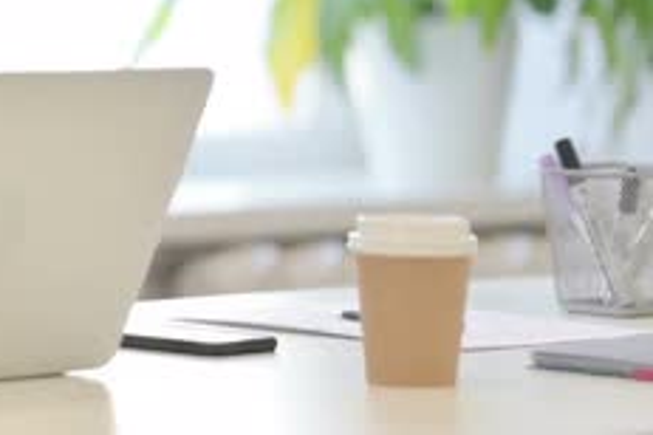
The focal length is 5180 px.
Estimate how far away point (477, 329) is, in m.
3.85
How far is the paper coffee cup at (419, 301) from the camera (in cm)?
350.0
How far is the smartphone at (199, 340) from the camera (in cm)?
369.9
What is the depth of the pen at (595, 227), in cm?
394.7
